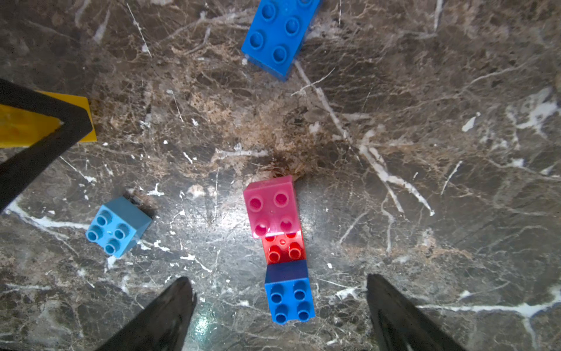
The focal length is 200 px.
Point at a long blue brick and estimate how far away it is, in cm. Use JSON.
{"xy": [279, 33], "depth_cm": 12.1}
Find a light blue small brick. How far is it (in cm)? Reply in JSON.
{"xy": [117, 226], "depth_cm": 15.4}
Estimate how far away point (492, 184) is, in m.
0.154
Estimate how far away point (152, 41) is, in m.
0.143
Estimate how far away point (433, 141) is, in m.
0.149
